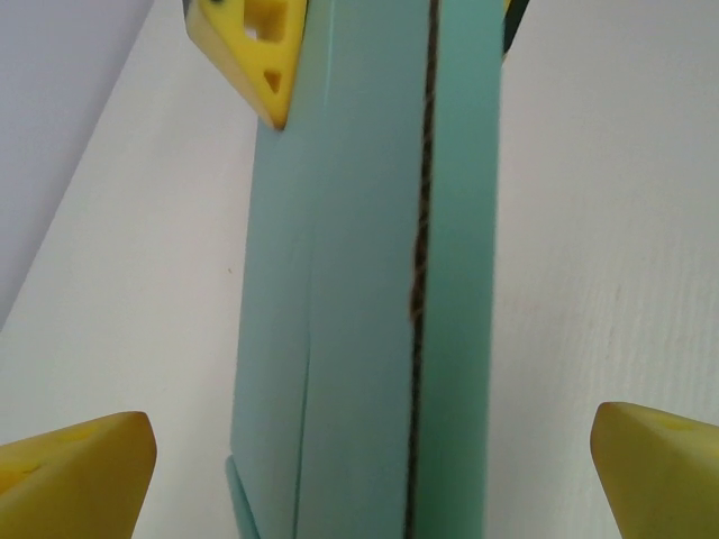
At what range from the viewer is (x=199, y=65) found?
1.490 ft

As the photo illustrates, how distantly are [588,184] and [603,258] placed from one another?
4.2 cm

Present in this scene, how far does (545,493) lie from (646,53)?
0.234 meters

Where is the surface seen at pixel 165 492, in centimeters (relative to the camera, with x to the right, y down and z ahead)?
(-12.5, 14.7, 28.7)

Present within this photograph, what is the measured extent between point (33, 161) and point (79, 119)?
0.246 feet

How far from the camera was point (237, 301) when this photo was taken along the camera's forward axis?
31.6 cm

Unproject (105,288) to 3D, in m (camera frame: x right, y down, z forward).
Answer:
(-0.227, 0.017, 0.396)

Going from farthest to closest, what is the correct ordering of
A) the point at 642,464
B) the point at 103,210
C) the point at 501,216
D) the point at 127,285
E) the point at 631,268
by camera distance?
the point at 103,210 → the point at 127,285 → the point at 501,216 → the point at 631,268 → the point at 642,464

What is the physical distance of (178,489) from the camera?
284 millimetres

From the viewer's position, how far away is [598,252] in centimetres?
21.6

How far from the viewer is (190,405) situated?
0.303 metres

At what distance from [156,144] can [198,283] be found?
0.186 metres

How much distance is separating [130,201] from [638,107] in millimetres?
418

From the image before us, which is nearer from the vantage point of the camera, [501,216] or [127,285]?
[501,216]

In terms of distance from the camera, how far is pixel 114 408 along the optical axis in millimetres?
337

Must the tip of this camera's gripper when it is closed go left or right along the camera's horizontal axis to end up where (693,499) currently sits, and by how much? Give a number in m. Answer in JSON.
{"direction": "right", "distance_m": 0.049}

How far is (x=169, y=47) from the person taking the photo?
0.500 metres

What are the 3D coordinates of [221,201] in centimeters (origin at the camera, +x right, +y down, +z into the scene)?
(-11.1, -5.6, 36.2)

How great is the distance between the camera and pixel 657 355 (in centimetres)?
19.0

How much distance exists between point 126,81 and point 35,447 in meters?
0.560

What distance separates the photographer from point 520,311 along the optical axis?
223 mm

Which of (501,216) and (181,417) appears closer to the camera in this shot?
(501,216)

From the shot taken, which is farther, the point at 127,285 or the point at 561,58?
the point at 127,285

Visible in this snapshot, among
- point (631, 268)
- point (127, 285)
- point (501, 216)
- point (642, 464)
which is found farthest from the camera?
point (127, 285)

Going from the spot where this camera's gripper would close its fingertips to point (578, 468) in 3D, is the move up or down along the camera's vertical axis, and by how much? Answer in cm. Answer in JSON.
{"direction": "down", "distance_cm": 5.2}

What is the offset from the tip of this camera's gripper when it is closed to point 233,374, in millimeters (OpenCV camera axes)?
(-85, 36, 202)

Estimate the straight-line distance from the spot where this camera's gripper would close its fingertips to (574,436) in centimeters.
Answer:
14.5
